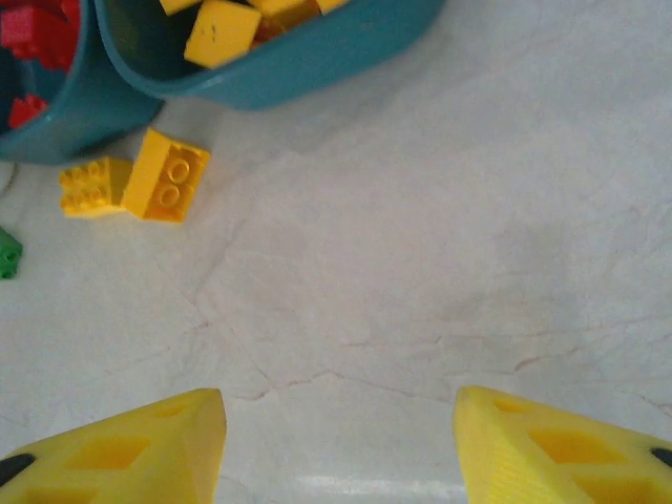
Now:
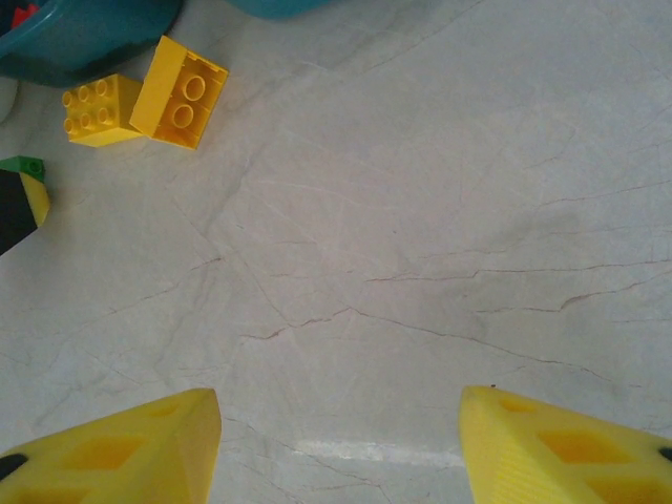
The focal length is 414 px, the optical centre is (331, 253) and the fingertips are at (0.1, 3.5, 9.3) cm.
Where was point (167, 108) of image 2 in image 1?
[155, 191]
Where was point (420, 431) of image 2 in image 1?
[398, 485]
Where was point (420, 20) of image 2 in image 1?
[378, 113]
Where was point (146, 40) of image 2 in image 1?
[134, 126]
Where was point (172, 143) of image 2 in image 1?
[161, 220]
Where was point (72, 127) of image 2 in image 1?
[67, 204]
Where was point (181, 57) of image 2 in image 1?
[166, 147]
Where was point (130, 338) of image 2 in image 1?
[125, 398]
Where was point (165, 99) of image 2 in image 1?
[153, 183]
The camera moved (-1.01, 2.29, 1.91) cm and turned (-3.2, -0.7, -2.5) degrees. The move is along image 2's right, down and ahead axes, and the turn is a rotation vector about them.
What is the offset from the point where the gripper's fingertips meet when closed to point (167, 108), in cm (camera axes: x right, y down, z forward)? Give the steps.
Same point in image 1: (155, 191)
Lens distortion: small
With the camera's turn undone = (155, 191) rotated by (3.2, 0.7, 2.5) degrees = (163, 160)
Shift in y = 160 - 108 = 52 px
Pixels from centre = 160 - 253 = -93 px
Depth = (focal length * move down - pixels from centre * move ahead) / shift = (414 * 2.29 - (-93) * 1.91) / 52 = (948.06 - (-177.63)) / 52 = 1125.69 / 52 = 21.6 cm
Right of the camera = (x - centre x) * depth / focal length = (167 - 331) * 21.6 / 414 = -8.6 cm
Down from the camera = (y - centre y) * depth / focal length = (108 - 253) * 21.6 / 414 = -7.6 cm
From the fingertips = (right, down, depth) - fingertips = (-8.6, -7.6, 21.6) - (0.1, 3.5, 9.3) = (-8.7, -11.1, 12.3) cm
Is that point where the fingertips would close? no
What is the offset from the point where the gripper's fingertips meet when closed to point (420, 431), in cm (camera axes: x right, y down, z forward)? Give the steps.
Same point in image 1: (398, 485)
Lens distortion: small
With the camera's turn undone = (398, 485) rotated by (3.2, 0.7, 2.5) degrees = (392, 459)
Shift in x = 392 - 420 = -28 px
Pixels from centre = 392 - 331 = 61 px
Depth = (focal length * move right - pixels from centre * move ahead) / shift = (414 * (-1.01) - 61 * 1.91) / (-28) = (-418.14 - 116.51) / (-28) = -534.65 / (-28) = 19.1 cm
Right of the camera = (x - centre x) * depth / focal length = (420 - 331) * 19.1 / 414 = 4.1 cm
Down from the camera = (y - centre y) * depth / focal length = (431 - 253) * 19.1 / 414 = 8.2 cm
From the fingertips = (right, down, depth) - fingertips = (4.1, 8.2, 19.1) - (0.1, 3.5, 9.3) = (4.0, 4.7, 9.8) cm
Is that point where the fingertips would close? no
